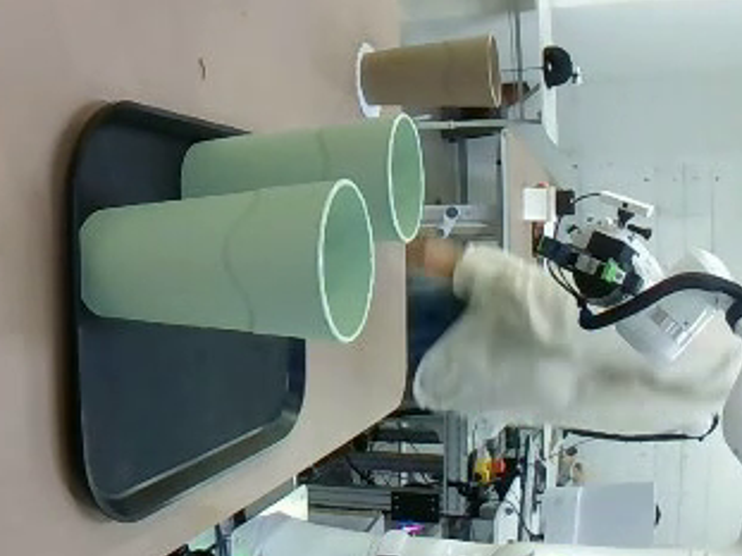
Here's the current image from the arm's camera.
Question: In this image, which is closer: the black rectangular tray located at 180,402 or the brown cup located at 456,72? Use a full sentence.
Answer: In this photo, of the black rectangular tray located at 180,402 and the brown cup located at 456,72, the one closer to the camera is the black rectangular tray.

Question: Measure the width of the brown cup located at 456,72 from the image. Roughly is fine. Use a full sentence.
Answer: Width-wise, the brown cup located at 456,72 comes in at 8 centimetres.

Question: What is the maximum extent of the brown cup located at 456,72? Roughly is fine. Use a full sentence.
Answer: The overall length of the brown cup located at 456,72 works out to 16 centimetres.

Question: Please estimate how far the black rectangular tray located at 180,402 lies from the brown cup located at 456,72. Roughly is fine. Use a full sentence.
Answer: From the black rectangular tray located at 180,402 to the brown cup located at 456,72 it is 54 centimetres.

